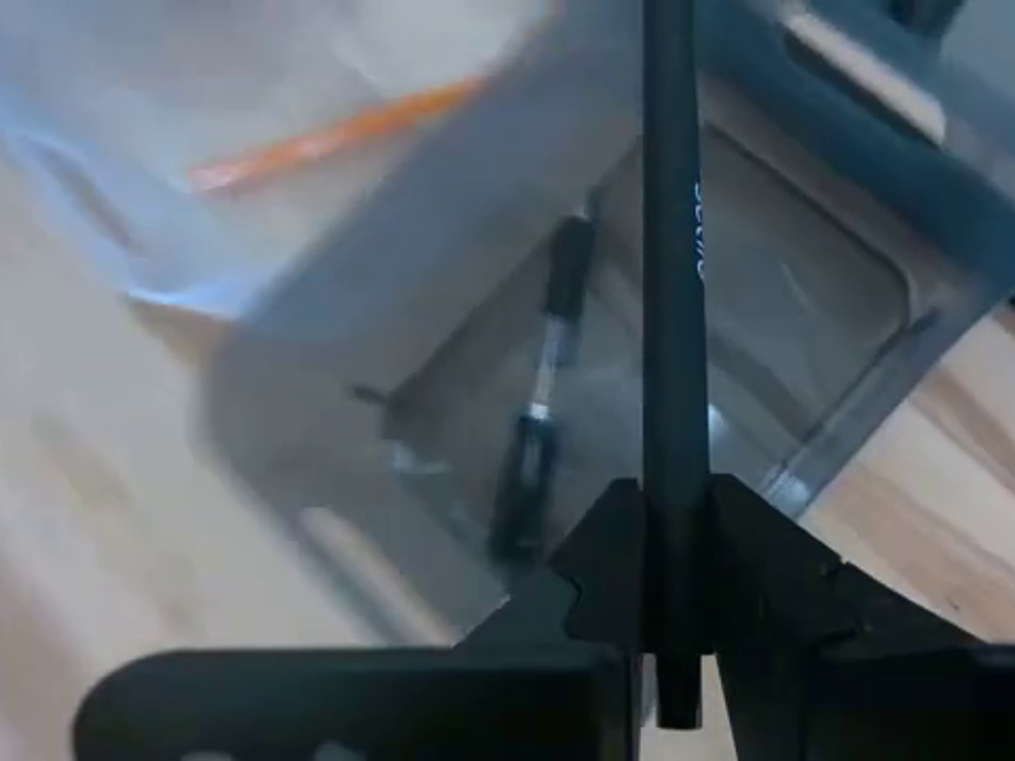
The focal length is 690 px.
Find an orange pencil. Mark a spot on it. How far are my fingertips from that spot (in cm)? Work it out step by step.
Where the fingertips would meet: at (670, 499), depth ≈ 10.9 cm
Orange pencil: at (218, 176), depth ≈ 27.6 cm
Ahead = object depth - fingertip depth = 27.6 - 10.9 = 16.7 cm
Right of the fingertips ≈ -16.6 cm
Down from the fingertips ≈ -10.2 cm
Straight-line distance = sqrt(ahead^2 + right^2 + down^2) = sqrt(16.7^2 + (-16.6)^2 + (-10.2)^2) = 25.7 cm
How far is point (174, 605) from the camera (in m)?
0.243
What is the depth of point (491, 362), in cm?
24.8
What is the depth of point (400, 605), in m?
0.236
